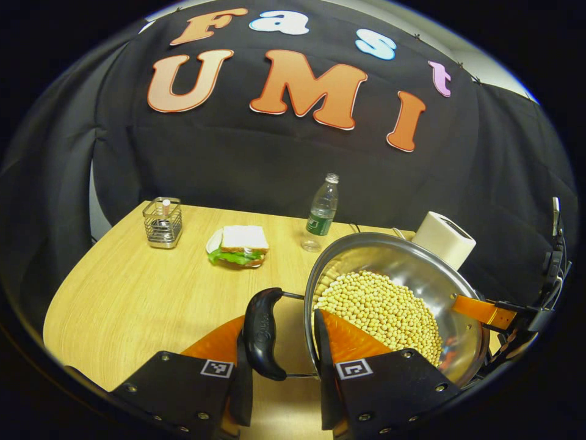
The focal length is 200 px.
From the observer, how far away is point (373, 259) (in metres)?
0.25

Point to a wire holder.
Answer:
[162,221]

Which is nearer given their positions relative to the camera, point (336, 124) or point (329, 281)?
point (329, 281)

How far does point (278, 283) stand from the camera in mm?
387

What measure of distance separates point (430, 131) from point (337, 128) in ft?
1.39

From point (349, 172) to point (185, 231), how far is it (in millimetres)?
585

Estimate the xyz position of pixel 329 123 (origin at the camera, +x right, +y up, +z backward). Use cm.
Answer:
(12.5, 37.0, -57.8)

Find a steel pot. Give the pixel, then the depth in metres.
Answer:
(418, 269), 0.247 metres

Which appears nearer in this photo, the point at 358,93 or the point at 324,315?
the point at 324,315

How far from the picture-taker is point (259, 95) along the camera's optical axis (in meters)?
0.51

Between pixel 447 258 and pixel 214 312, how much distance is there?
0.65 m

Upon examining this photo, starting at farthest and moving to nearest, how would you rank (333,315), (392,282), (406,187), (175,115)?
(406,187) → (175,115) → (392,282) → (333,315)

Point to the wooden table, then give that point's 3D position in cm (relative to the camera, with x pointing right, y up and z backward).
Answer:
(137, 305), at (-26.6, -16.6, -22.4)

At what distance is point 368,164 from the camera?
66.2 cm

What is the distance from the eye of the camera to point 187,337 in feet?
0.71

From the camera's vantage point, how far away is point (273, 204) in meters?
0.72

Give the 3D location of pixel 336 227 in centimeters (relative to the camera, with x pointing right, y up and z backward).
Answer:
(14.0, -2.8, -62.2)

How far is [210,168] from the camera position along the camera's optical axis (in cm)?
63.5

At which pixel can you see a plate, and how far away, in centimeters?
(214, 242), 44.1 centimeters

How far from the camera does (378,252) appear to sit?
24.5cm

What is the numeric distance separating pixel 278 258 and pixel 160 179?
1.943ft

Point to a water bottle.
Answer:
(322, 214)
